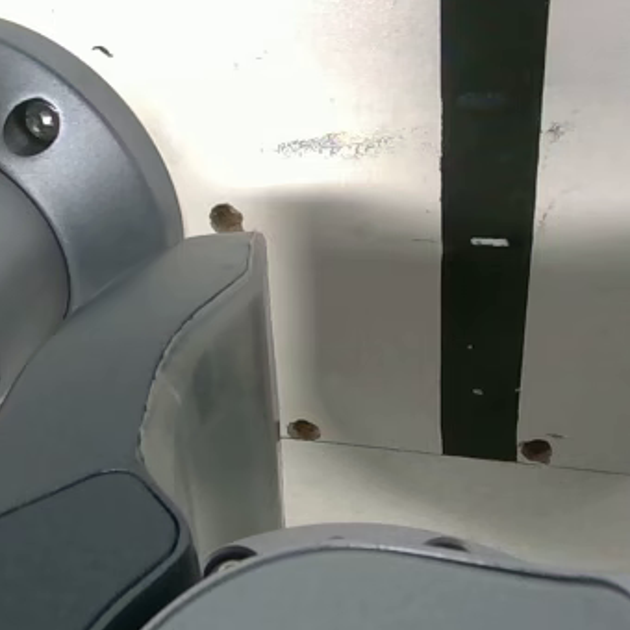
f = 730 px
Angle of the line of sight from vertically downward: 37 deg
